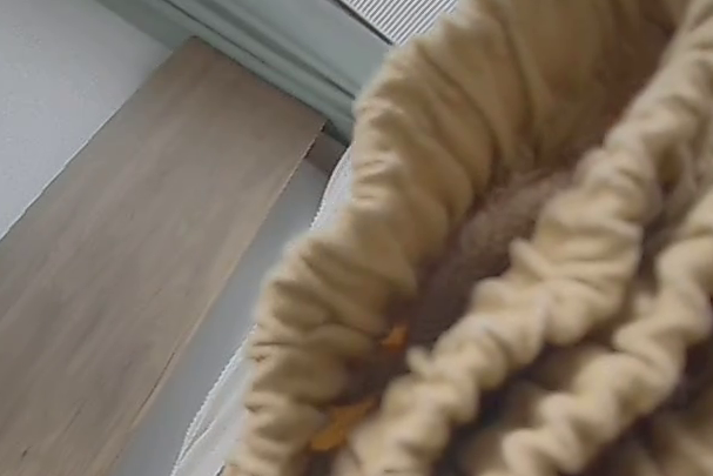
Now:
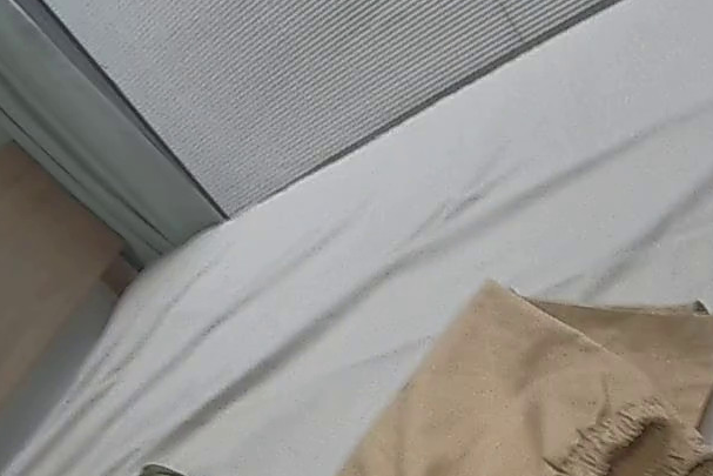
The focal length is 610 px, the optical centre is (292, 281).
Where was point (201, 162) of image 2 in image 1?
[392, 22]
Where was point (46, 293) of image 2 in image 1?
[254, 183]
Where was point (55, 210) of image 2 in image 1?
[251, 100]
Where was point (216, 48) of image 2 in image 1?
out of view
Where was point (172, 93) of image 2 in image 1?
out of view
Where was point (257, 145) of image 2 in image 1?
out of view
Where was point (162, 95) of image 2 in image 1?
out of view
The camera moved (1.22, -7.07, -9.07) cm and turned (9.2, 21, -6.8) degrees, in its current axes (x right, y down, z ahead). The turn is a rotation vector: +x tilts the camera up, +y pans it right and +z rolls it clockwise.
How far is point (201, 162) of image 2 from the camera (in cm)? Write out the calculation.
Match in image 1: (392, 22)
Lens distortion: too large to triangulate
Depth by eye ≈ 147.3 cm
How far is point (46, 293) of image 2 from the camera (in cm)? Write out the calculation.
Match in image 1: (254, 183)
Lens distortion: too large to triangulate
Depth by eye ≈ 131.1 cm
